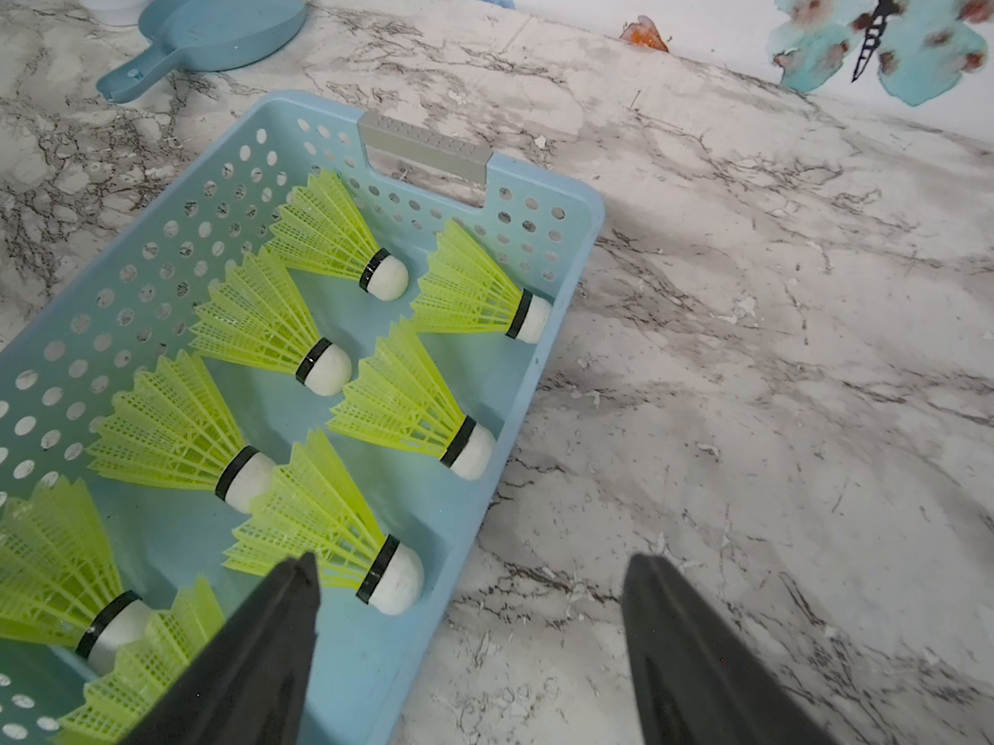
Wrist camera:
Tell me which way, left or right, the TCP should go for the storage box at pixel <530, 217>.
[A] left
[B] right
B
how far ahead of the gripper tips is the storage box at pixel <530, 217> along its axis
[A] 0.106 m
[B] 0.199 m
B
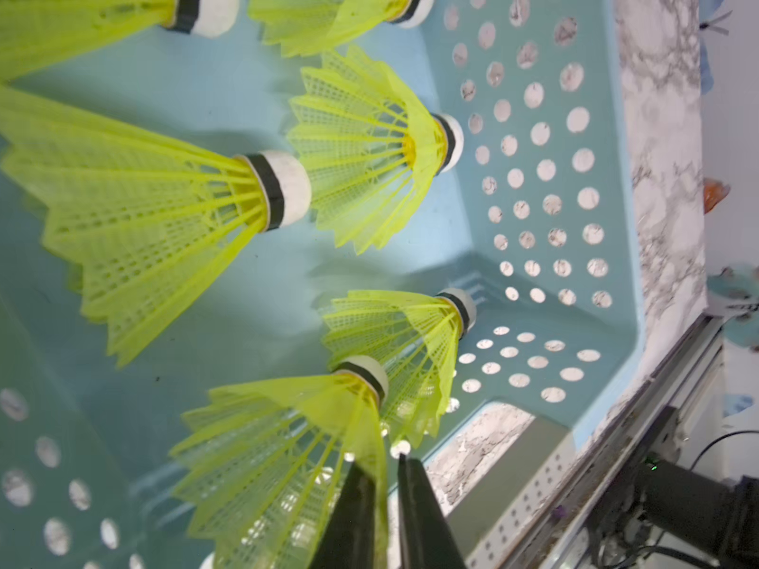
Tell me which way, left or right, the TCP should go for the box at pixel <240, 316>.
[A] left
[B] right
A
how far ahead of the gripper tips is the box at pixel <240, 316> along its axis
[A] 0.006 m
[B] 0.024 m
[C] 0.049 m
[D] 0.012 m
C
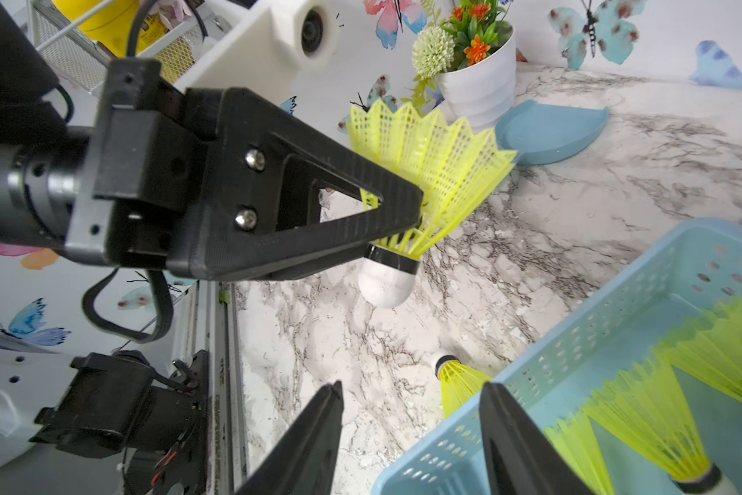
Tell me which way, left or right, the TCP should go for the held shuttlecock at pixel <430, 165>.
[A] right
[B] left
A
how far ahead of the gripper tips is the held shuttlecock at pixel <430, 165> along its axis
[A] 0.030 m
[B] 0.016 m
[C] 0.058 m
C
